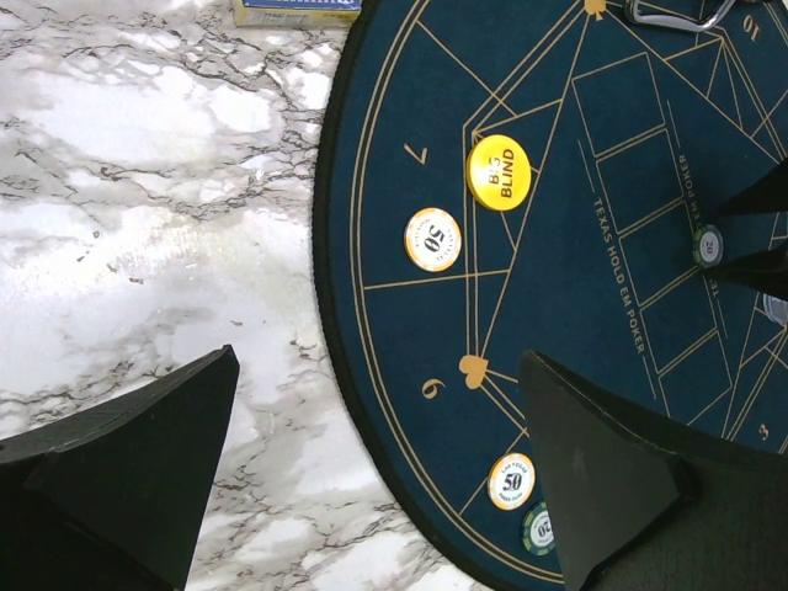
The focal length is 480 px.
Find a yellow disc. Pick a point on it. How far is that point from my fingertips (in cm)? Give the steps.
Where the fingertips would meet: at (376, 362), depth ≈ 14.9 cm
Yellow disc: at (499, 166), depth ≈ 32.3 cm
Ahead = object depth - fingertip depth = 32.3 - 14.9 = 17.4 cm
Right of the fingertips ≈ 7.5 cm
Down from the fingertips ≈ -10.9 cm
Straight-line distance = √(ahead² + right² + down²) = √(17.4² + 7.5² + (-10.9)²) = 21.9 cm
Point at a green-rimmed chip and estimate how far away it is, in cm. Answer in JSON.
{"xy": [537, 530], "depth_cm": 35.4}
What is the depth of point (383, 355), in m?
0.298
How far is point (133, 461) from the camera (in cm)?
9.1
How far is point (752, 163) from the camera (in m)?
0.453
